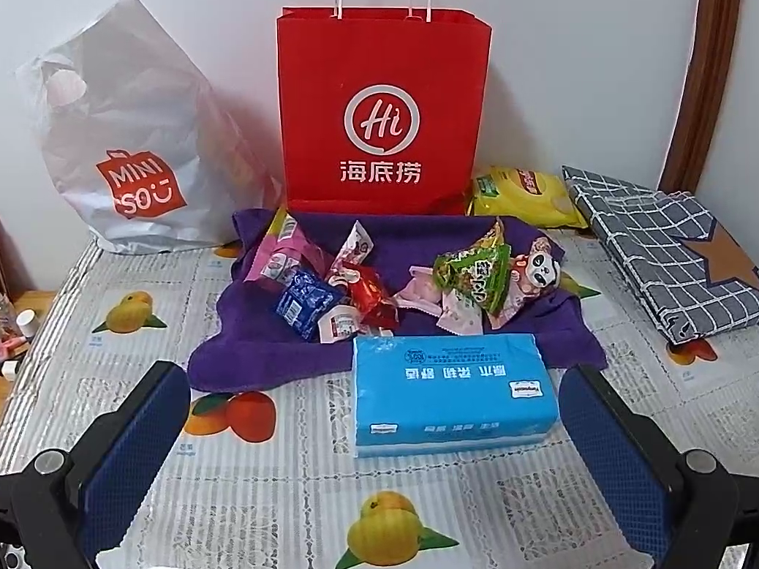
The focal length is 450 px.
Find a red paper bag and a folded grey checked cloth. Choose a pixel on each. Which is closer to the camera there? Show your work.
Red paper bag: pixel (383, 111), depth ~ 48.2 cm
Folded grey checked cloth: pixel (676, 254), depth ~ 53.2 cm
Compare the depths: 48.2 < 53.2
Answer: red paper bag
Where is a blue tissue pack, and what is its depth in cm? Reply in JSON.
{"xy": [449, 393], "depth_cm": 31.0}
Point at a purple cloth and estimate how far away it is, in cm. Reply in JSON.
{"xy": [237, 360], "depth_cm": 36.0}
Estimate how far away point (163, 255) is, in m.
0.517
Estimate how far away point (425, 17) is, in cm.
50.4
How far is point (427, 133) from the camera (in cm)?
49.9
